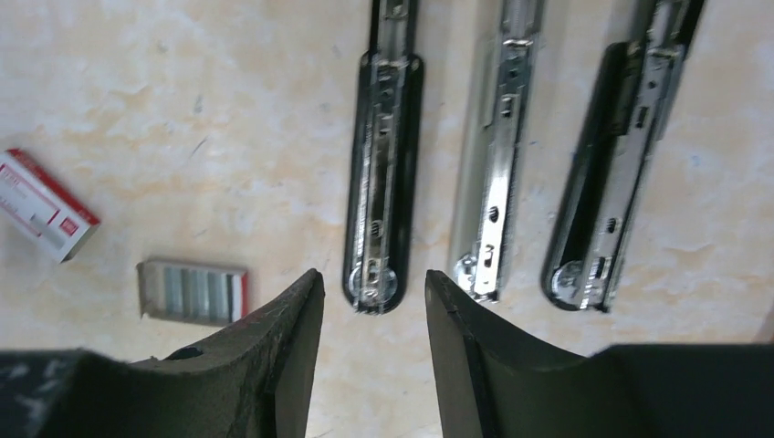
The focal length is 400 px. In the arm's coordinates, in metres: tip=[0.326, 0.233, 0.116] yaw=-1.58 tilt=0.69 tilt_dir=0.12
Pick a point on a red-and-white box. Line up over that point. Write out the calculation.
Red-and-white box: at (49, 214)
Going straight down, the gripper lands at: (392, 233)
Gap right in the image: about -0.225 m
Gap up in the image: about 0.003 m
Image right, in the arm's axes = (cos(yaw), sin(yaw)) = (cos(-1.58), sin(-1.58)) = (-0.009, -1.000)
Image up, in the arm's axes = (-sin(yaw), cos(yaw)) = (1.000, -0.009)
Move = gap right * image right + gap up * image up = -0.225 * (-0.009, -1.000) + 0.003 * (1.000, -0.009) = (0.005, 0.225) m
New position = tip + move = (0.326, 0.233) + (0.005, 0.225) = (0.331, 0.458) m
Length of the move = sqrt(0.005^2 + 0.225^2) = 0.225 m
Already lined up (within 0.02 m)? 0.225 >= 0.02, so no
